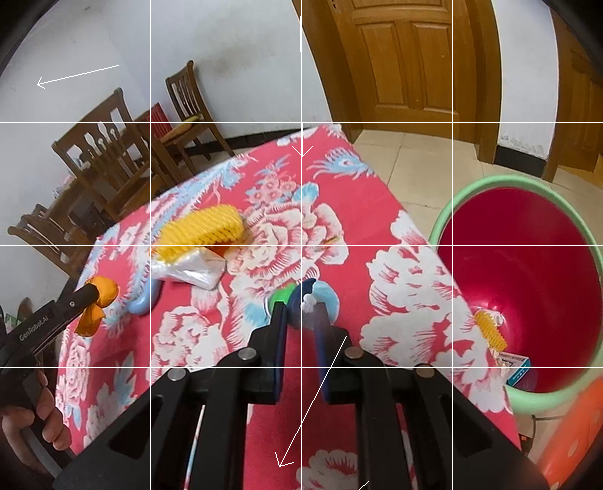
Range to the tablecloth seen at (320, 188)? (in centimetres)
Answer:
Approx. 23.7 cm
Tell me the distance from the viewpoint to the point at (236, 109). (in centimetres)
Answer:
Approx. 147.7 cm
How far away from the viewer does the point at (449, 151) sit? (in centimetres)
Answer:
Approx. 103.8 cm
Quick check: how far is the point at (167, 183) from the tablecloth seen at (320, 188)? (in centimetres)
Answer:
Approx. 115.8 cm
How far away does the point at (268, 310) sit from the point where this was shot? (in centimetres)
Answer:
Approx. 16.4 cm
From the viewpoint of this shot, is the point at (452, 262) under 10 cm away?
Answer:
No
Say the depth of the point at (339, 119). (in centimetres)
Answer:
Approx. 122.4 cm
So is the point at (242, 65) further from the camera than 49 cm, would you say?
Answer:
Yes
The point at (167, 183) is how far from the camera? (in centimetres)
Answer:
Approx. 107.6 cm
